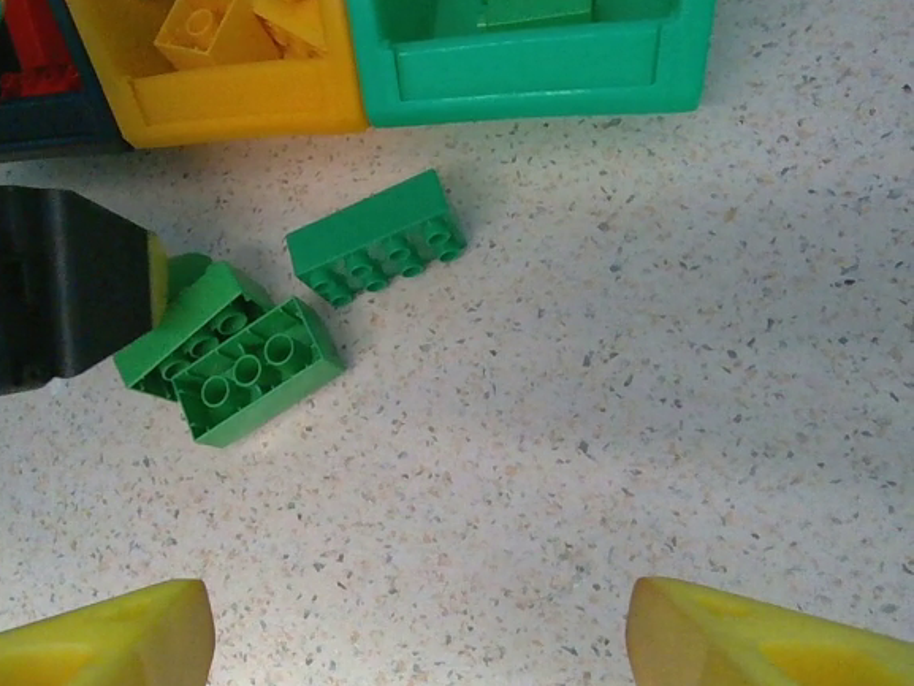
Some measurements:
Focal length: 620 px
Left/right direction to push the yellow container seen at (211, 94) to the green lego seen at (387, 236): right.
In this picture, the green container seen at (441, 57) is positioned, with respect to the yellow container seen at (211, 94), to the right.
